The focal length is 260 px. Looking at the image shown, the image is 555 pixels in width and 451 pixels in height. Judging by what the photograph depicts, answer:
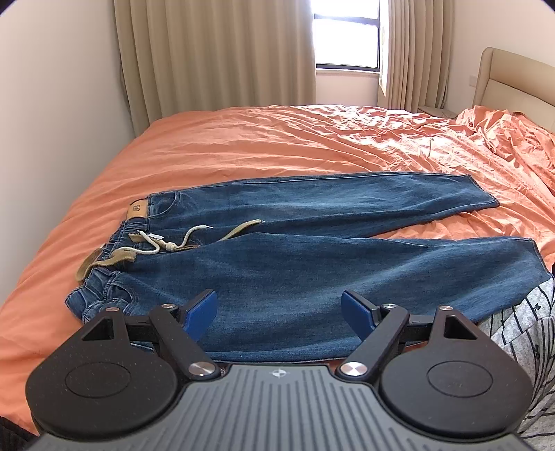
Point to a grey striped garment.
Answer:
(520, 330)

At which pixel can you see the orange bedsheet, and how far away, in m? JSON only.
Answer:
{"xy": [278, 146], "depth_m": 0.767}

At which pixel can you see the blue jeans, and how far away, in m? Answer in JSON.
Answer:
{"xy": [312, 271], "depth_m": 0.387}

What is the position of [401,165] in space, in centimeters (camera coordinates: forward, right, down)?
(68.9, 35.7, -19.6)

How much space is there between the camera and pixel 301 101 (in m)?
1.74

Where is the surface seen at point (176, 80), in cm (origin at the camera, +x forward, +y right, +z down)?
(155.7, -75.4, -110.8)

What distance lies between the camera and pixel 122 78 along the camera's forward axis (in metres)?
1.49

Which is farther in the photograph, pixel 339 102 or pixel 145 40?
pixel 339 102

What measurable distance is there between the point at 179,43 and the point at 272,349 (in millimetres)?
1987

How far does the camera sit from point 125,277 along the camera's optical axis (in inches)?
13.76

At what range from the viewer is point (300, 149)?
74.9 centimetres

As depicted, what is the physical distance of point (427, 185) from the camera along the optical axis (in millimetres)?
613

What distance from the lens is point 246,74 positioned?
1.60 metres

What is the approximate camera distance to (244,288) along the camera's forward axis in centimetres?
36.2

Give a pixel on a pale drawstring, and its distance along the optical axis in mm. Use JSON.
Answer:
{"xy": [172, 246], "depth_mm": 422}

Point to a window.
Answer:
(347, 35)

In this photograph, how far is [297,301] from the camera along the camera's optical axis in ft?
1.14

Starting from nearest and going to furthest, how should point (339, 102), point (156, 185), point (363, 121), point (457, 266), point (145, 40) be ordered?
point (457, 266) → point (156, 185) → point (363, 121) → point (145, 40) → point (339, 102)

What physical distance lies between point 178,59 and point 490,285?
207.5 centimetres

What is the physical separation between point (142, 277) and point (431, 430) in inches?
16.58

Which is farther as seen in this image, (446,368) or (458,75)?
(458,75)

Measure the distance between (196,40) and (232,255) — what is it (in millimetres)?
1777

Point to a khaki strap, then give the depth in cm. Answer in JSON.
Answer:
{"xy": [104, 264], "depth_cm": 35.6}
